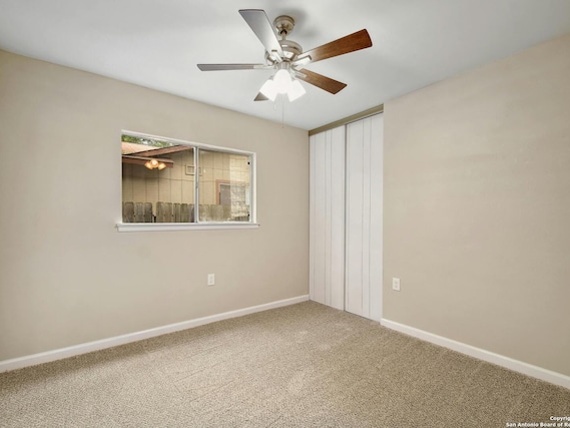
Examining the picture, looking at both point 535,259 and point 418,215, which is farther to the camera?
point 418,215

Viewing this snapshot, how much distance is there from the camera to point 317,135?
3945mm

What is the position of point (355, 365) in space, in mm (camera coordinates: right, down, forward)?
(542, 1179, 2281)

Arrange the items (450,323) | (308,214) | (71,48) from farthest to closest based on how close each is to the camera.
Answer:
1. (308,214)
2. (450,323)
3. (71,48)

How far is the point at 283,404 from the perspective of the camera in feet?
5.88

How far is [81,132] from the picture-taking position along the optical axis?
7.62 ft

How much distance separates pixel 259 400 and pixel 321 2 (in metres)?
2.41

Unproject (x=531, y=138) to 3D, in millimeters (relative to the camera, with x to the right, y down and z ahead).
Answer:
(1773, -543, 2175)

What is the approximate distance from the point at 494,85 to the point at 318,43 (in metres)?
1.45

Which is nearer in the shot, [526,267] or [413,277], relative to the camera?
[526,267]

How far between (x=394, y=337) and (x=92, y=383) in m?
2.53

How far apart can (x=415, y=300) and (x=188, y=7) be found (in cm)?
296

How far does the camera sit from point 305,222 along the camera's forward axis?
4014mm

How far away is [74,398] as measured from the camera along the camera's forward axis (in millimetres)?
1781

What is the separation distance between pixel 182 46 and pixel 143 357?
2428 mm

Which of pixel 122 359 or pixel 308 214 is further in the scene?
pixel 308 214

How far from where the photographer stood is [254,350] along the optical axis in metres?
2.50

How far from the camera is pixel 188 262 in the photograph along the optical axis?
294 centimetres

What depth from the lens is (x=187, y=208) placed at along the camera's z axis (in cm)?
302

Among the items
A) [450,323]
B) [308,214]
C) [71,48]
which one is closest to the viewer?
[71,48]

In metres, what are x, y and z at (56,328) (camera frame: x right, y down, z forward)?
(-1.83, 0.91, 2.22)

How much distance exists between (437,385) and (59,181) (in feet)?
10.5

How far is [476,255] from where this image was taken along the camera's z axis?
2.44 meters
